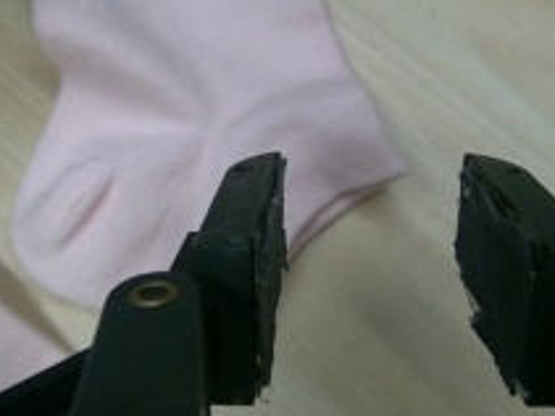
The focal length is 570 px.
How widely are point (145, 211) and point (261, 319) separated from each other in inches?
3.13

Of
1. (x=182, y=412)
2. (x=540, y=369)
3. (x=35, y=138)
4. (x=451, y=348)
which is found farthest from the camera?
(x=35, y=138)

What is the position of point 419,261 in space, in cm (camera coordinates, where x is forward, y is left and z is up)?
(14.1, -3.6, -1.3)

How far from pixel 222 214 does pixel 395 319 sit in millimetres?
73

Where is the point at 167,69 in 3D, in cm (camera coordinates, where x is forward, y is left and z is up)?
(15.8, 3.0, 3.8)

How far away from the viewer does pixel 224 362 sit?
0.079m

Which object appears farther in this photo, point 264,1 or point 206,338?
point 264,1

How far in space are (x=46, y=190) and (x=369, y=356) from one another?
9.2 centimetres

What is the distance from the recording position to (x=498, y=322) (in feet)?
0.272

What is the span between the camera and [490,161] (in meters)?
0.093

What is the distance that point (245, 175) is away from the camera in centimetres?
9.4

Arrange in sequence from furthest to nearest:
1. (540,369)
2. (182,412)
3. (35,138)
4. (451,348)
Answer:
(35,138)
(451,348)
(540,369)
(182,412)

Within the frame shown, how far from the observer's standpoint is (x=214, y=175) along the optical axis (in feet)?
0.494

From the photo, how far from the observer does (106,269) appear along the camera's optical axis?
0.148m

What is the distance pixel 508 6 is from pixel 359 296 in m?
0.092

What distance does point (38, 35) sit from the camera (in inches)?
6.47

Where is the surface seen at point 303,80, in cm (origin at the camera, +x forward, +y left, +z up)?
(15.4, -0.7, 3.5)

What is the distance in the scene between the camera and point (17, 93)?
0.528 ft

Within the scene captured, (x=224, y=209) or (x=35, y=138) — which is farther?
(x=35, y=138)

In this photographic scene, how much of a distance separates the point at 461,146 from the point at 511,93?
2.1 centimetres

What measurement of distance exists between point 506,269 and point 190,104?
0.331ft

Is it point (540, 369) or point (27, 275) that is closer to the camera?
point (540, 369)

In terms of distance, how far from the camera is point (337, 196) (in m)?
0.147
